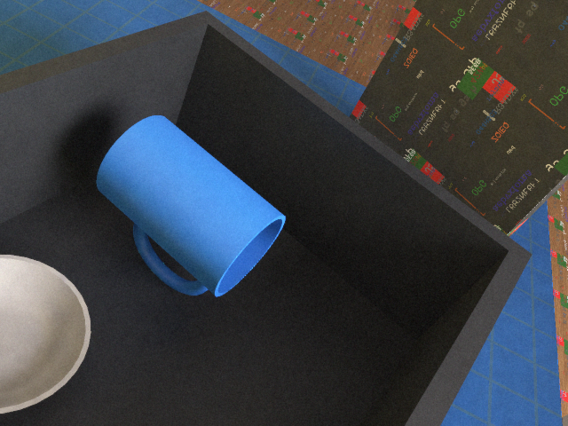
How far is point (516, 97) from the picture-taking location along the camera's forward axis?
0.508 meters

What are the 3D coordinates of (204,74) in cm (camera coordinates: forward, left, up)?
(47.8, 6.5, 11.2)

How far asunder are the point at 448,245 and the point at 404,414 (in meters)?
0.156

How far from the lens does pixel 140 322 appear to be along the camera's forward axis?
394mm

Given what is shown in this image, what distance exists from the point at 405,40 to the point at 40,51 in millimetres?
342

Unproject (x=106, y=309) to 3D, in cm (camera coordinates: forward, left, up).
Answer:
(39.1, 11.9, -6.5)

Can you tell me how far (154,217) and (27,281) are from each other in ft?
0.302

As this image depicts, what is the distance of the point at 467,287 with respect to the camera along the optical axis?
1.411 ft

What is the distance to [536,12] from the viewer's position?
1.564 feet

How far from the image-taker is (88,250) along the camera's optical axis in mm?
416

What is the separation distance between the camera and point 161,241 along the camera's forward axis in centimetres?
36.6

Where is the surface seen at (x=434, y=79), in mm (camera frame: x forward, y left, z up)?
(552, -137, 122)

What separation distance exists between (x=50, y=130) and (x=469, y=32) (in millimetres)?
354

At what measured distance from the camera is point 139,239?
0.416 meters

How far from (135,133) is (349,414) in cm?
23.6

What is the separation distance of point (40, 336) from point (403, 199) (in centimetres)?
25.9

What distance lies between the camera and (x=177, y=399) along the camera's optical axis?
1.207 ft

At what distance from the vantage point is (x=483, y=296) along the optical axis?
0.359m
